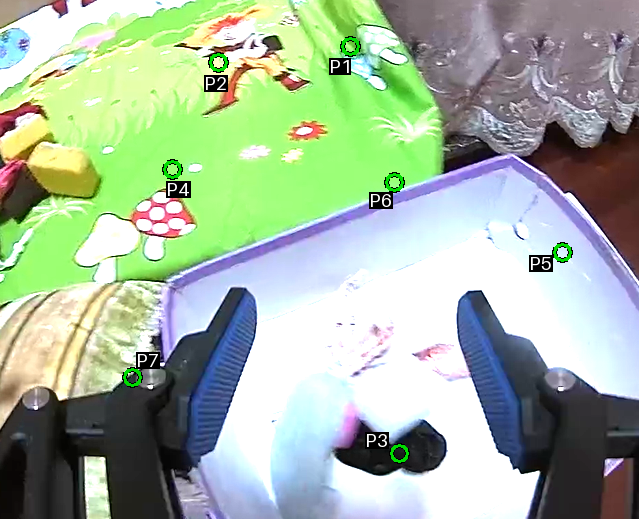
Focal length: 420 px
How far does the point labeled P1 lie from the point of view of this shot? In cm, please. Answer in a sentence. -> The estimated depth of the point labeled P1 from the camera is 42.4 cm.
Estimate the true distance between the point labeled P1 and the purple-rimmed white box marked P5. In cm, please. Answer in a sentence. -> The distance from the point labeled P1 to the purple-rimmed white box marked P5 is 31.2 cm.
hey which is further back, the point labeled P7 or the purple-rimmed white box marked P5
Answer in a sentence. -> Out of the point labeled P7 and the purple-rimmed white box marked P5, the one further from the camera is the purple-rimmed white box marked P5.
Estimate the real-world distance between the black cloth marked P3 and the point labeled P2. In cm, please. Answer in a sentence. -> The Euclidean distance from the black cloth marked P3 to the point labeled P2 measures 46.0 cm.
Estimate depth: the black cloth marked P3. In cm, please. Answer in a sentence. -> Looking through the camera, the black cloth marked P3 is about 27.5 cm away.
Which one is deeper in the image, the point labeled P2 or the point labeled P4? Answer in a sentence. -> Between the point labeled P4 and the point labeled P2, the greater distance from the camera belongs to the point labeled P2.
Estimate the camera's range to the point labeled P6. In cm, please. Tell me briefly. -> The depth of the point labeled P6 is 32.8 cm.
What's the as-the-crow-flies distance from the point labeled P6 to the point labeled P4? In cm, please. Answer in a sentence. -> A string stretched from the point labeled P6 to the point labeled P4 would measure 20.1 cm.
